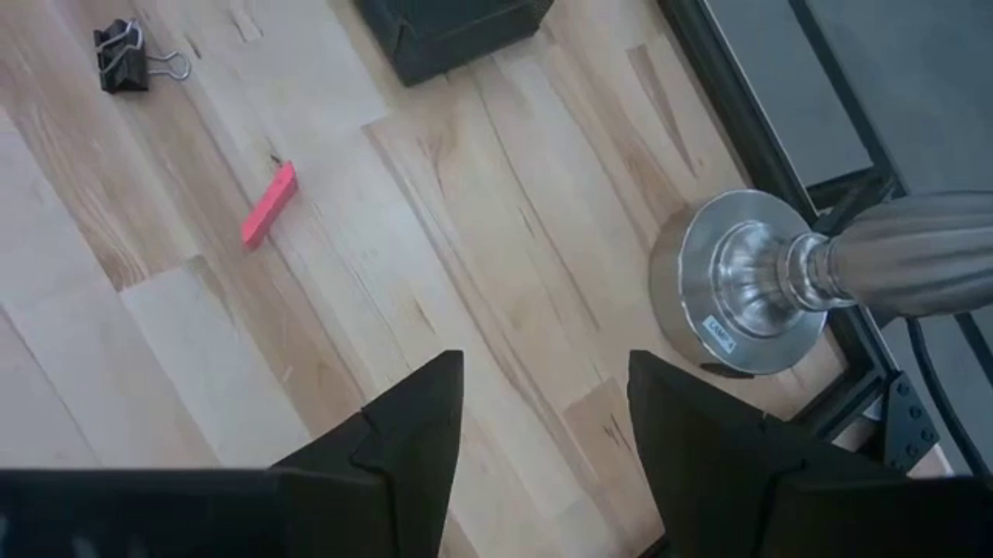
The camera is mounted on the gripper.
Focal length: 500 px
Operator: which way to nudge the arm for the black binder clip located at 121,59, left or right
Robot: left
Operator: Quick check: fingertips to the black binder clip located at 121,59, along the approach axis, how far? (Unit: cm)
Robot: 18.7 centimetres
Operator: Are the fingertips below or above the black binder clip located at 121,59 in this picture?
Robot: below
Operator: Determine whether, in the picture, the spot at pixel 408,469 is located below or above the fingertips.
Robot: below
